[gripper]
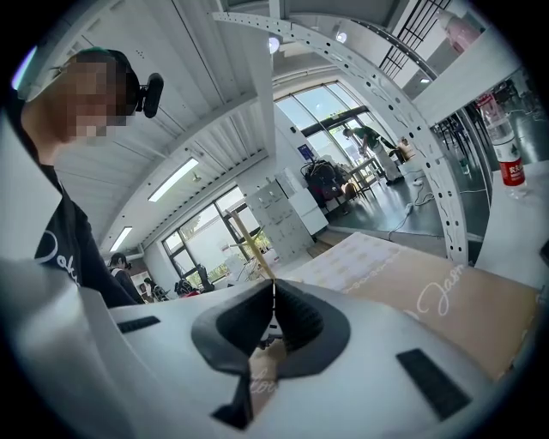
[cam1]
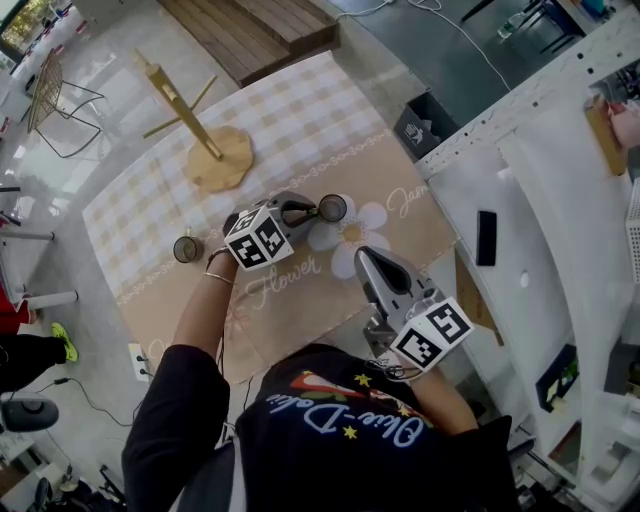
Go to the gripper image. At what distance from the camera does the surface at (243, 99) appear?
about 1.54 meters
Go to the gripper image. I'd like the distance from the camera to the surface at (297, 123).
about 3.80 meters
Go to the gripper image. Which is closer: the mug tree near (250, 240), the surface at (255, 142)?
the mug tree near (250, 240)
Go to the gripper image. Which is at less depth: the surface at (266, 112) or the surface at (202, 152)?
the surface at (266, 112)
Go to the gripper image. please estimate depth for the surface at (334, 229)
about 2.48 meters
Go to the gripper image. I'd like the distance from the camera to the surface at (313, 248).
about 2.67 meters
